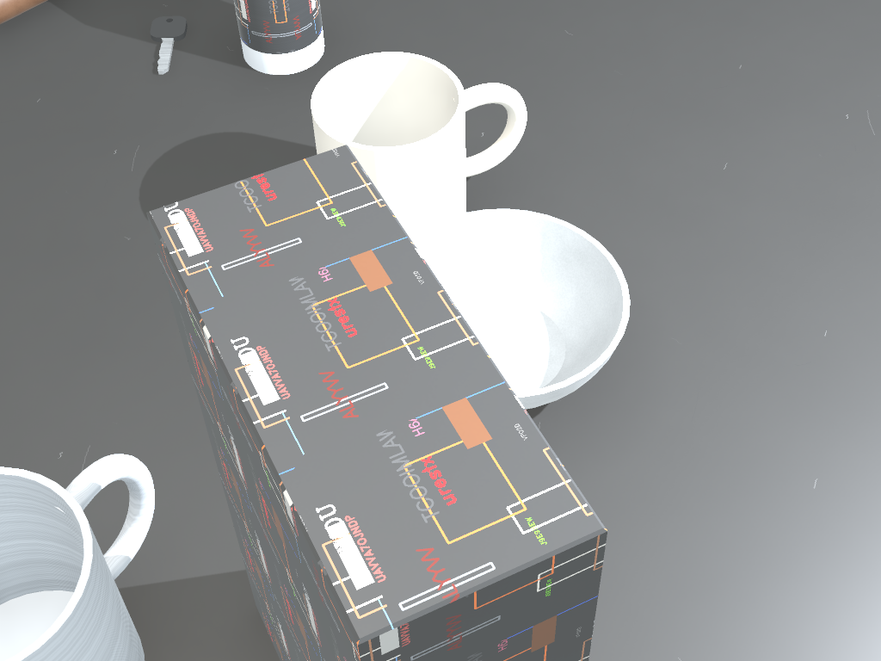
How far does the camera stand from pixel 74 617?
41.9 centimetres

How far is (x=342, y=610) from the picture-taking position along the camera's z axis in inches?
10.44

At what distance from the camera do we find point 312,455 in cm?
29.0

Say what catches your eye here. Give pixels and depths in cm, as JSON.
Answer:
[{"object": "box", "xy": [369, 434], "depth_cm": 29.4}, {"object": "key", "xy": [167, 35], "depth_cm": 76.0}]

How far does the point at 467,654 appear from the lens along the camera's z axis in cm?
28.8

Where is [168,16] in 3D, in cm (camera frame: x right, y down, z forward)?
(-16.7, -19.2, 77.2)

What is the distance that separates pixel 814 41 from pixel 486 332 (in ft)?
0.986

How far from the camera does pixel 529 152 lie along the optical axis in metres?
0.690

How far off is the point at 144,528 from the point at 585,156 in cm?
31.9

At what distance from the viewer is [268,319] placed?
0.318m

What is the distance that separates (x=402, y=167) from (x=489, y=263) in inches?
2.60

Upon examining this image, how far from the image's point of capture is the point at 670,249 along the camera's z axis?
0.640 meters

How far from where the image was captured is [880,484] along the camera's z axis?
54.6 cm

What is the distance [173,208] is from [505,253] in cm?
28.7

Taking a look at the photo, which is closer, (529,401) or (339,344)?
(339,344)

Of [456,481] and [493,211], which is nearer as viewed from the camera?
[456,481]

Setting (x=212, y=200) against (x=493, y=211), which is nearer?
(x=212, y=200)

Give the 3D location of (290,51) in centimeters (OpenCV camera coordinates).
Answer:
(-8.6, -16.1, 72.7)
